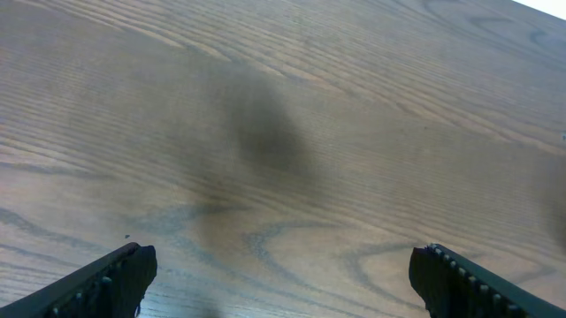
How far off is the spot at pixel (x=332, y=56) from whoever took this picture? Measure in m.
approx. 0.417 m
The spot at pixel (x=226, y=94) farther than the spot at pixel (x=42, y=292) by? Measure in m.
approx. 0.293 m
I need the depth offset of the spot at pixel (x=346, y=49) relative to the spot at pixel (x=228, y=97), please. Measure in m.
approx. 0.073 m
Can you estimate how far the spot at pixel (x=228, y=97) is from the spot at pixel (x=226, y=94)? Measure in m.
approx. 0.005 m
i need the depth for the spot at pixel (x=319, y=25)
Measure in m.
approx. 0.432 m
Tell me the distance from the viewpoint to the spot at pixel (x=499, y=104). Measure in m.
approx. 0.467 m
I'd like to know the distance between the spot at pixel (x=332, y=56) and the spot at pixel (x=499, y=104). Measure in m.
approx. 0.293 m
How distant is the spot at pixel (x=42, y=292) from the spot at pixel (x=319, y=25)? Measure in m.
approx. 0.449 m
